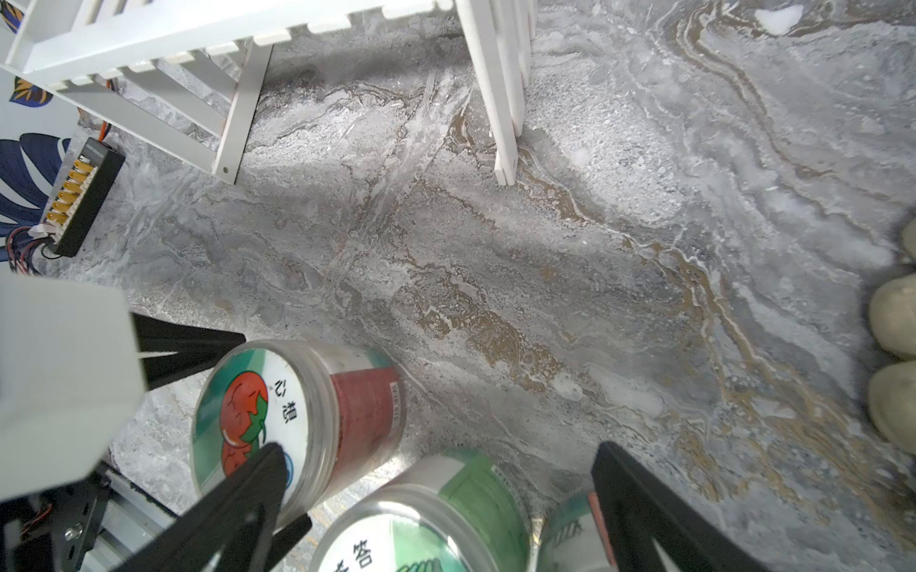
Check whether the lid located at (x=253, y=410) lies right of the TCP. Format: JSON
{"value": false}

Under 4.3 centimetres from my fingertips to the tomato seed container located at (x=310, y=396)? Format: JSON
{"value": false}

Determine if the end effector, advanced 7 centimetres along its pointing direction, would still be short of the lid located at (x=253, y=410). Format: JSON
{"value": false}

